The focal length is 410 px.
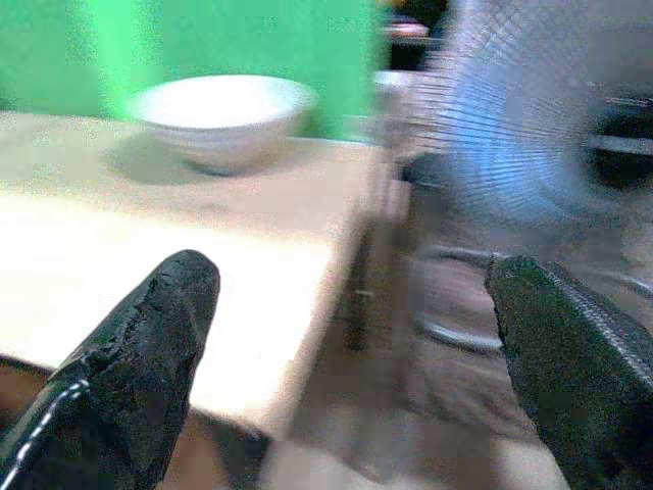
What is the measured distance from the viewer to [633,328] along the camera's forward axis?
65 mm

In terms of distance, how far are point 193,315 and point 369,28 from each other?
417 mm

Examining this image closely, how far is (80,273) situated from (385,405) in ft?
2.465

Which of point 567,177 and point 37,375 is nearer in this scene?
point 37,375

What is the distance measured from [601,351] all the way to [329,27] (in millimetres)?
443

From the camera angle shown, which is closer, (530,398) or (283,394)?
(530,398)

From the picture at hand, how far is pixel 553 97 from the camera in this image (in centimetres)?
47.0

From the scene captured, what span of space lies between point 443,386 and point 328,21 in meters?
0.556

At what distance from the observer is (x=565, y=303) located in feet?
0.238

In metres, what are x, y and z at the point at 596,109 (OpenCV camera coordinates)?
(0.296, -0.143, 0.452)

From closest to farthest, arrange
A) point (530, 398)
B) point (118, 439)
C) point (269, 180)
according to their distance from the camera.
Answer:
point (118, 439) → point (530, 398) → point (269, 180)

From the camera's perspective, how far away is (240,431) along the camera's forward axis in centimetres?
20.0

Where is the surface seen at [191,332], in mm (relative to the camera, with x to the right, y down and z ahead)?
(-27, 19, 84)

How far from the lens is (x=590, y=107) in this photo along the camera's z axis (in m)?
0.455

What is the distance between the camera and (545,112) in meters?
0.481

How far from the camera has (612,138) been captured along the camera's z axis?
1.469ft

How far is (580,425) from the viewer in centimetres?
6.9

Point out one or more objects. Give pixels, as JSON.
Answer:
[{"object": "bowl", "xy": [222, 114]}]
